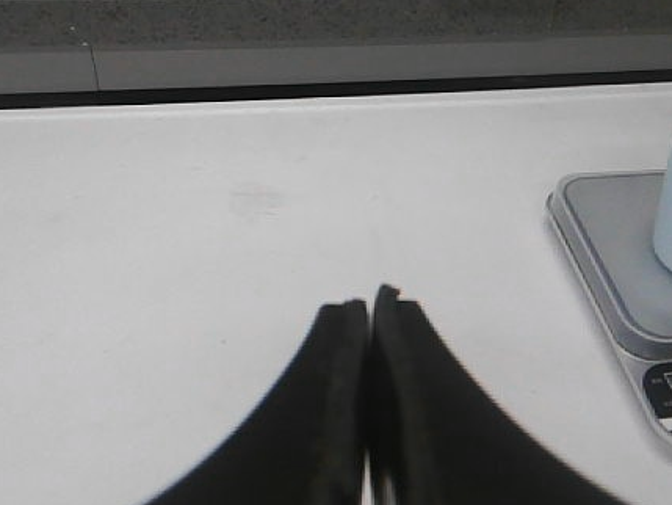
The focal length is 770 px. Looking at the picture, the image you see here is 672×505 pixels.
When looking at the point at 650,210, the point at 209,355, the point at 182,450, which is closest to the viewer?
the point at 182,450

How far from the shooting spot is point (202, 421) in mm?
420

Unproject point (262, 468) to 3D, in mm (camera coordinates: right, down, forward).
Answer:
(-7, 20, 76)

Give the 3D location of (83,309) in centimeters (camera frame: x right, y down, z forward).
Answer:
(-15.0, 3.3, 47.4)

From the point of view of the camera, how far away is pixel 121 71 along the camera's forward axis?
2.036ft

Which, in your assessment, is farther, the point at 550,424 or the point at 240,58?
the point at 240,58

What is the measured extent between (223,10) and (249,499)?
0.556 meters

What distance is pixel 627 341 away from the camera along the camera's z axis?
17.07 inches

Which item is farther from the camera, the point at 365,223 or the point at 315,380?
the point at 365,223

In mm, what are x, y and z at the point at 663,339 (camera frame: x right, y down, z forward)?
(179, 47, 422)

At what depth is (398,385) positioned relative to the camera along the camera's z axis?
95mm

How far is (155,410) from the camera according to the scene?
42.5cm

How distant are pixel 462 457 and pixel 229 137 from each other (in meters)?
0.548

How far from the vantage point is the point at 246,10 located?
0.581 meters

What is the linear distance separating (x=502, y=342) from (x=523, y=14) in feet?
0.949

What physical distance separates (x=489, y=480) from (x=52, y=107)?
622 millimetres

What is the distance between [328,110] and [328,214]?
13.0 cm

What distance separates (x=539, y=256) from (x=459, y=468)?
1.501ft

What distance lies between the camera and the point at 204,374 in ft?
1.449

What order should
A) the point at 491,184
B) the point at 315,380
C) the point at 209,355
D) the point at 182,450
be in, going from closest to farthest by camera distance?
the point at 315,380 < the point at 182,450 < the point at 209,355 < the point at 491,184

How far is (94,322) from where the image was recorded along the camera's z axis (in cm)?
46.7

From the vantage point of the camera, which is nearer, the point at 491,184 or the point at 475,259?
the point at 475,259

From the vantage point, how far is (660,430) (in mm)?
400
